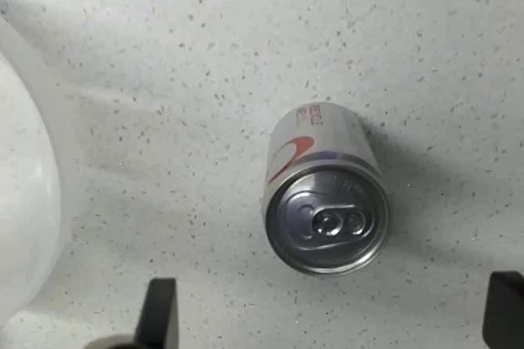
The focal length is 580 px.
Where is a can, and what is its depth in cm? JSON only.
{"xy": [325, 205], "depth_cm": 23.8}
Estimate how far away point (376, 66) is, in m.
0.309
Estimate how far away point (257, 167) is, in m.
0.342
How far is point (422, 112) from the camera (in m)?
0.317
